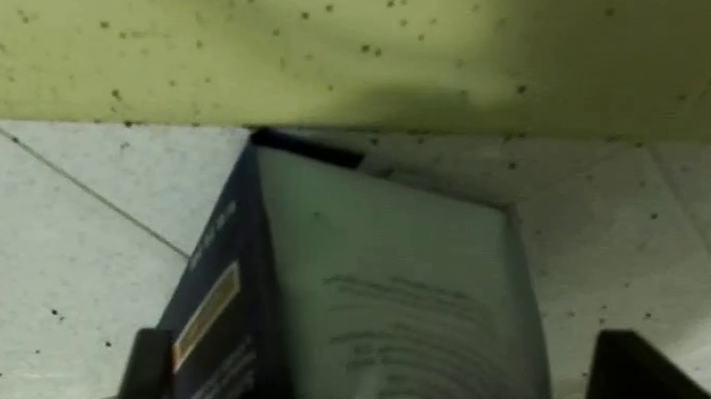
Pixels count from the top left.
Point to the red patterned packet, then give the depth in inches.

red patterned packet not visible

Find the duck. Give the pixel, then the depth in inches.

not in frame

Locate the packet with one point.

(397, 314)

